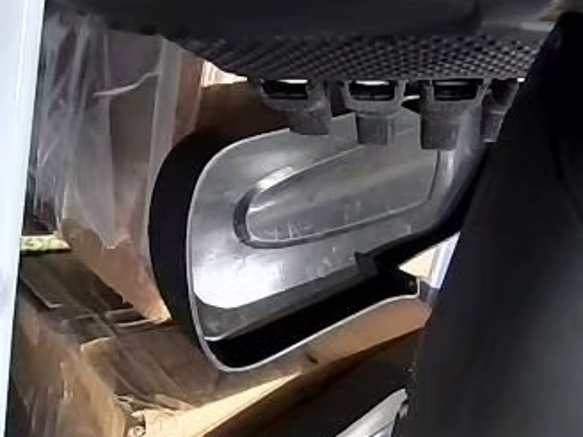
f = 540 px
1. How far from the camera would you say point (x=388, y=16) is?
6.6 cm
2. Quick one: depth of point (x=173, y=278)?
30.8 cm
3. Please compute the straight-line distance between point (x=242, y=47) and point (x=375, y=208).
30.2 cm
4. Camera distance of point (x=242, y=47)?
8.8 cm
